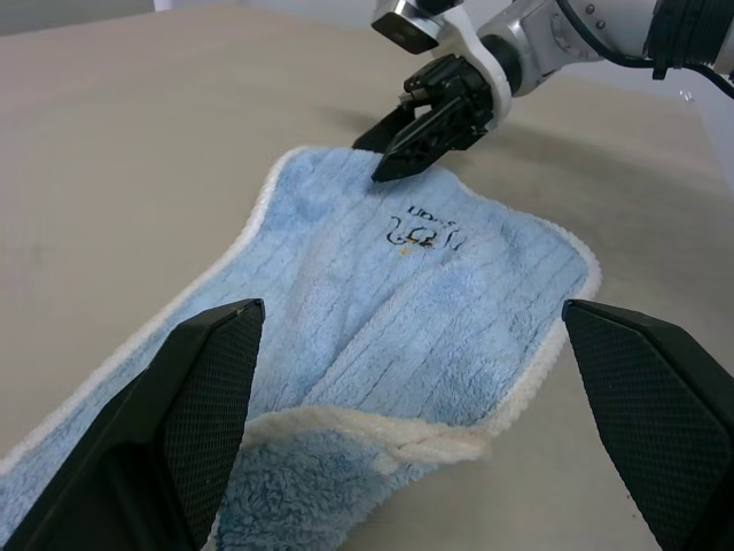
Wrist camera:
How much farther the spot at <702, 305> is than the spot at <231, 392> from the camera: 0.17 meters.
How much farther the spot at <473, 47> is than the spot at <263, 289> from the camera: 0.06 meters.
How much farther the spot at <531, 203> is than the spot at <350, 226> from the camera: 0.05 meters.
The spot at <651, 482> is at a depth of 0.07 meters.
